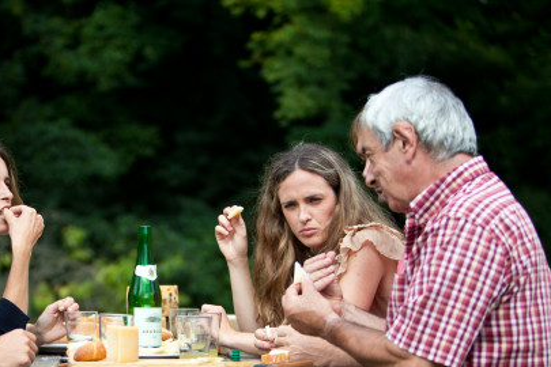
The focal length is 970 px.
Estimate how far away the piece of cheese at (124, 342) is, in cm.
261.3
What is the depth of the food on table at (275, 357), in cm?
273.2
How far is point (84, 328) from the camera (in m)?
3.283
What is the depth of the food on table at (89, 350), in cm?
264.3
